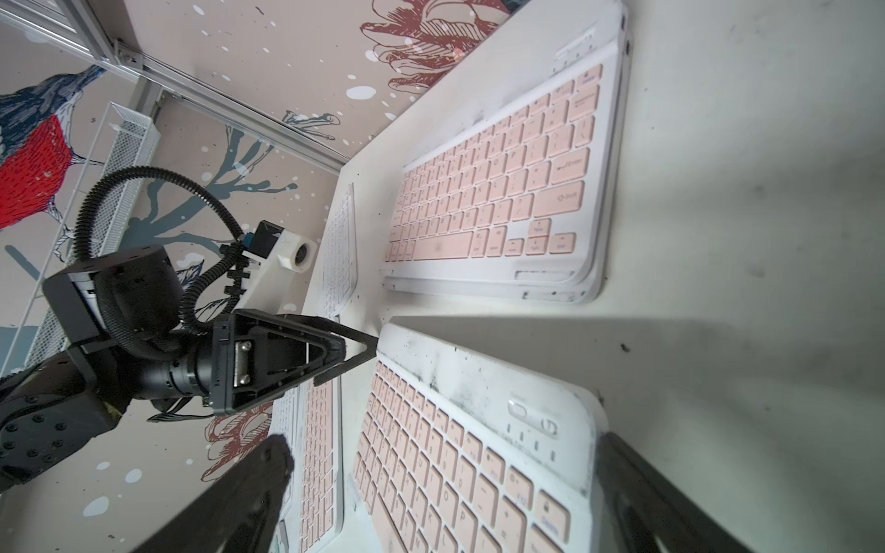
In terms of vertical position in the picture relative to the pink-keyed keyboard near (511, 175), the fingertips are further down.
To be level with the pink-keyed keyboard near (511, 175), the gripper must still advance 15 cm.
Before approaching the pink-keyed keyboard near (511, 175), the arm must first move 4 cm to the right and 5 cm up.
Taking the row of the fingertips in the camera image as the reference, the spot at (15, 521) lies below it.
